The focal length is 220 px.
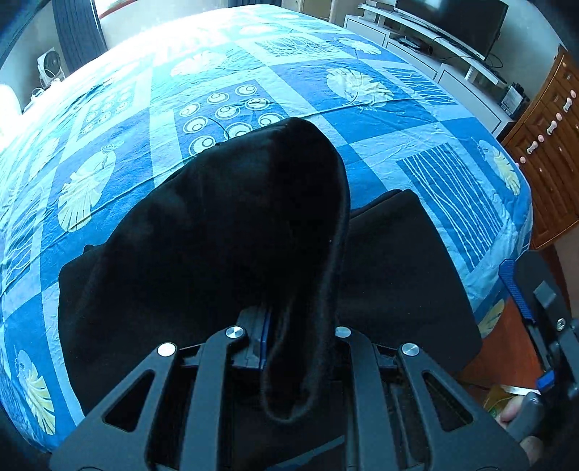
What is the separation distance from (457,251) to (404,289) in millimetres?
119

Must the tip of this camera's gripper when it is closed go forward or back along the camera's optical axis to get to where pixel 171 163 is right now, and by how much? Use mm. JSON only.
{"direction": "forward", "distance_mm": 92}

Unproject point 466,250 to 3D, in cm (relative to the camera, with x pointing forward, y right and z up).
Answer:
(19.3, 20.1, -1.8)

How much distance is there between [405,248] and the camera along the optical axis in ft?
0.473

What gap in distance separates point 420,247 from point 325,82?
0.314 metres

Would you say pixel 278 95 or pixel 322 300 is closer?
pixel 322 300

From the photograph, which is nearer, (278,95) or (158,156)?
(158,156)

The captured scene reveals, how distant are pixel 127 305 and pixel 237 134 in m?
0.213

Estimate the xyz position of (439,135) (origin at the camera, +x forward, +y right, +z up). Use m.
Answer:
(0.275, 0.243, 0.160)

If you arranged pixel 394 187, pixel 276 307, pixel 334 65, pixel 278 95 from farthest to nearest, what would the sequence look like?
pixel 334 65 > pixel 278 95 > pixel 394 187 > pixel 276 307

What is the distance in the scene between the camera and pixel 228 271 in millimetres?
116

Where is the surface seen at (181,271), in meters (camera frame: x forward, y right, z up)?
(0.117, -0.062, -0.021)

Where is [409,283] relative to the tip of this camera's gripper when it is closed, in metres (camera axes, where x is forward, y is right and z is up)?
(0.006, 0.085, 0.000)

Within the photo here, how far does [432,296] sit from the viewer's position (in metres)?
0.132

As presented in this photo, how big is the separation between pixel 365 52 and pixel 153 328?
0.686m

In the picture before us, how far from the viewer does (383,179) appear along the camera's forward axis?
222 mm

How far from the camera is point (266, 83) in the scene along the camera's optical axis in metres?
0.297

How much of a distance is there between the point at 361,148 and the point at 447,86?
135.3 cm

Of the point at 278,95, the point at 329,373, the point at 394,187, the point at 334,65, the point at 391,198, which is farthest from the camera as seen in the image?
the point at 334,65

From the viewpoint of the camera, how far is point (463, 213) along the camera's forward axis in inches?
8.40

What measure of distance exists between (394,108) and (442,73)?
4.028 ft

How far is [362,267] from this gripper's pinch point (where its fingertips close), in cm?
5.1

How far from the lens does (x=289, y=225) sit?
0.106 metres

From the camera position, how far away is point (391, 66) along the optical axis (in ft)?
1.276

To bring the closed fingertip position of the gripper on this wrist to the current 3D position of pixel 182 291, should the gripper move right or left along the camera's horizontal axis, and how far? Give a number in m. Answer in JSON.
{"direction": "left", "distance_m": 0.063}

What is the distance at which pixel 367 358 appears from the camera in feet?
0.217
